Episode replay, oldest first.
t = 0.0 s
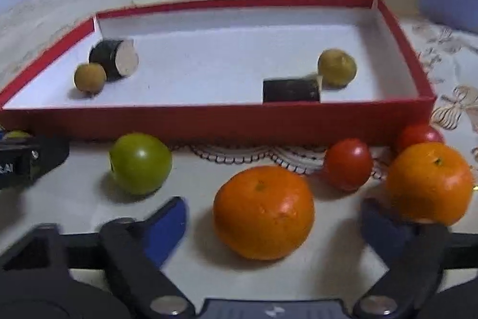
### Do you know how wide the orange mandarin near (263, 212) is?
Around 4.4 centimetres.

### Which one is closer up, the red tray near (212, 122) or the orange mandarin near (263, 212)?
The orange mandarin.

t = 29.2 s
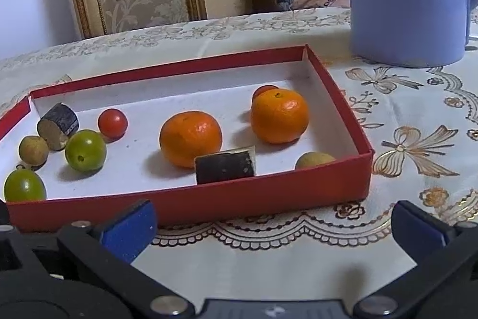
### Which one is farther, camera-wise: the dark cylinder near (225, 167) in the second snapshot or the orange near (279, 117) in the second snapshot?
The orange.

